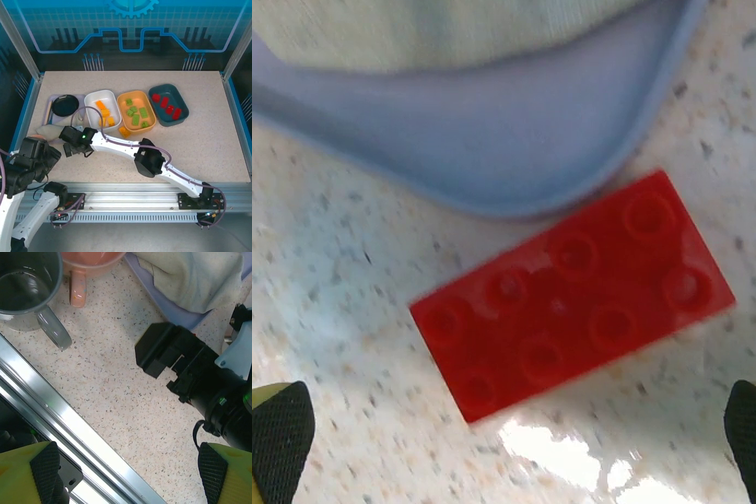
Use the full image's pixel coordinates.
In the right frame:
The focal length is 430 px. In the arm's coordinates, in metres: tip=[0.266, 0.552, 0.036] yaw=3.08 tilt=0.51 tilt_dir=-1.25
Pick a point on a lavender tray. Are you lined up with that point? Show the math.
Lavender tray: pixel (522, 154)
Where the gripper would land: (519, 404)
Offset right in the image: about -0.001 m
Offset up in the image: about 0.057 m
Image right, in the arm's axes = (cos(yaw), sin(yaw)) = (cos(3.08), sin(3.08)) = (-0.998, 0.062)
Image up, in the arm's axes = (-sin(yaw), cos(yaw)) = (-0.062, -0.998)
Move = offset right * image right + offset up * image up = -0.001 * (-0.998, 0.062) + 0.057 * (-0.062, -0.998) = (-0.003, -0.057) m
New position = tip + move = (0.266, 0.552) + (-0.003, -0.057) = (0.263, 0.495) m
Length of the move = sqrt((-0.003)^2 + (-0.057)^2) = 0.057 m
Lined up (within 0.02 m)? 0.057 >= 0.02, so no
